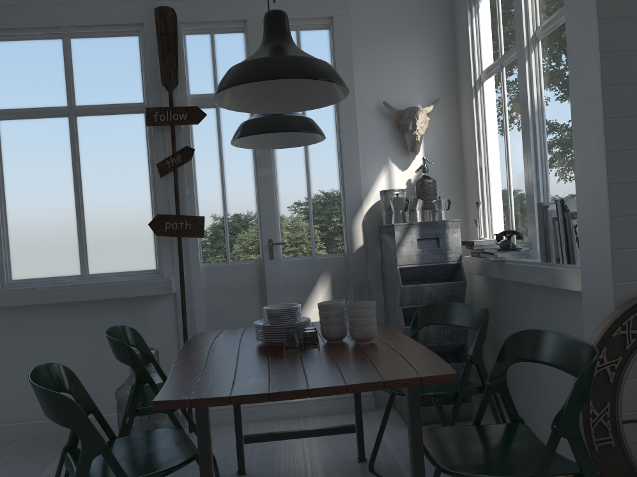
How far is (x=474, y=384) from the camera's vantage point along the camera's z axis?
318 cm

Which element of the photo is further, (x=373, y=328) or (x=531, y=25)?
(x=531, y=25)

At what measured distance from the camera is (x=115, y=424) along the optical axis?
4625mm

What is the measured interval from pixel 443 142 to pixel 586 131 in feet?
7.31

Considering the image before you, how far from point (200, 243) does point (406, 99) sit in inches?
83.9

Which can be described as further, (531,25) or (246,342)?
(531,25)

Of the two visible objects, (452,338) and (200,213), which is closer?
(452,338)

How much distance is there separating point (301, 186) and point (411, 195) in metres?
0.94

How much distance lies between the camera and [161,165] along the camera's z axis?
15.1 feet

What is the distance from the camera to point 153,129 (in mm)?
4675

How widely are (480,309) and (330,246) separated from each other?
1804 mm

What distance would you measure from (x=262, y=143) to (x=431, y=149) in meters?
1.56

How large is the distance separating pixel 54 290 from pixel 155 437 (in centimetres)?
231

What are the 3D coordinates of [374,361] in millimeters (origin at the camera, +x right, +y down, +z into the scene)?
(236, 518, 2371)

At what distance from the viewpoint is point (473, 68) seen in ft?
14.9

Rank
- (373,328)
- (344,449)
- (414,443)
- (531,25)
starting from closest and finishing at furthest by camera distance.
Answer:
(414,443) → (373,328) → (531,25) → (344,449)

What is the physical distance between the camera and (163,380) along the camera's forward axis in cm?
376

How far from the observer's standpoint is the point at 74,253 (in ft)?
15.4

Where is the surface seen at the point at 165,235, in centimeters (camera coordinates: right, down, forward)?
(-120, -2, 447)

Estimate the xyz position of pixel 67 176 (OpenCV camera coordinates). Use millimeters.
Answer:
(-2068, -510, 4687)

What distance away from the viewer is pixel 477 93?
452cm

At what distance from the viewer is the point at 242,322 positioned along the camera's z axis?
4.78m

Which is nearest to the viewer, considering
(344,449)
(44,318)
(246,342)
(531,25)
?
(246,342)
